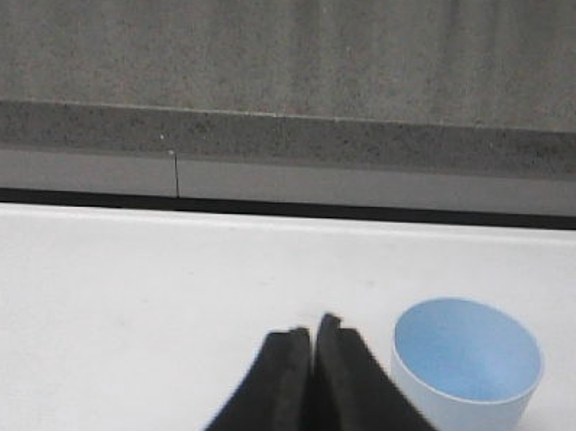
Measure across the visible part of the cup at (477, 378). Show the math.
True size: about 7.6 cm
Endpoints: (396, 322), (523, 410)
Size in pixels = sqrt((523 - 396)^2 + (410 - 322)^2) = 155 px
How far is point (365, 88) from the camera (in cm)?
58.5
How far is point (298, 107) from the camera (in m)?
0.545
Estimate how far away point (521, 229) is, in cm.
59.8
